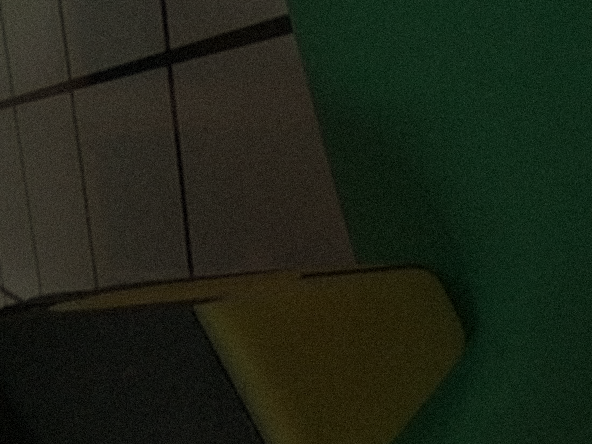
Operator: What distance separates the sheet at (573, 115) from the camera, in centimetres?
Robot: 11.1
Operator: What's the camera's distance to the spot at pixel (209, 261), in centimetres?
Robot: 23.0
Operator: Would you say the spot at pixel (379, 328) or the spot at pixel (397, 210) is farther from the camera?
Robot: spot at pixel (397, 210)
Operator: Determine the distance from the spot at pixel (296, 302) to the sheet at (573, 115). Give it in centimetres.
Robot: 4.6
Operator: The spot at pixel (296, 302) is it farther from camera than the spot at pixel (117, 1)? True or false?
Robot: False.
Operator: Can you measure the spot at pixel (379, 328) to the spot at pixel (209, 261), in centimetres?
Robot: 11.0
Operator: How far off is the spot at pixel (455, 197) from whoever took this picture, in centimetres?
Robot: 13.4
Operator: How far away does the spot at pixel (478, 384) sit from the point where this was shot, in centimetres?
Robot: 12.8
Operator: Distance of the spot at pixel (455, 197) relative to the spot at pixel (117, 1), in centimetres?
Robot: 16.7
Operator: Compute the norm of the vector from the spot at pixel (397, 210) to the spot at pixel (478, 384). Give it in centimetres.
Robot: 3.5
